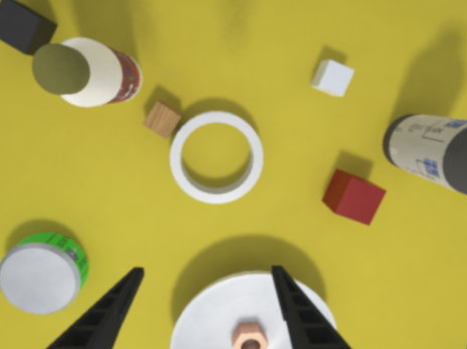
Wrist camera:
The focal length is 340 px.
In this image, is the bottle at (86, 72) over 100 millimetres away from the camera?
Yes
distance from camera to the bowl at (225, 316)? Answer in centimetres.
41.7 centimetres
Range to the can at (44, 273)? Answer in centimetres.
35.1 centimetres
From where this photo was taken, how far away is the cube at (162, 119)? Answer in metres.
0.329 metres
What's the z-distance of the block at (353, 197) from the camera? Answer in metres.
0.351 metres
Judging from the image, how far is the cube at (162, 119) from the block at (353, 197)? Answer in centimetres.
20.8 centimetres
